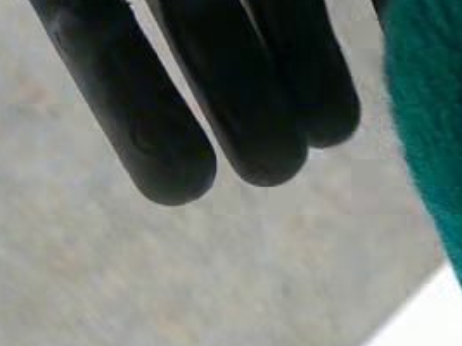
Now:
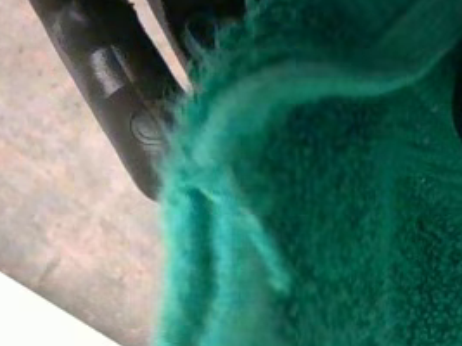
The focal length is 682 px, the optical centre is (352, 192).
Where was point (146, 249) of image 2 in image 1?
out of view
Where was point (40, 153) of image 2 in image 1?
out of view
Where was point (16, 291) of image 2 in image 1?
out of view
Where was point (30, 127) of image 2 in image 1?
out of view
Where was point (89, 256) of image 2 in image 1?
out of view
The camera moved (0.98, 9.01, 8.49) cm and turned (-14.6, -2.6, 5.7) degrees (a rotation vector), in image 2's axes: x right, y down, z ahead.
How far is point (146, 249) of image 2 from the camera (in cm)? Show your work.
Same point in image 1: out of view, so can't triangulate
Depth ~ 64.5 cm
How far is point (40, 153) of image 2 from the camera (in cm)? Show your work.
Same point in image 1: out of view, so can't triangulate
Depth ~ 60.5 cm
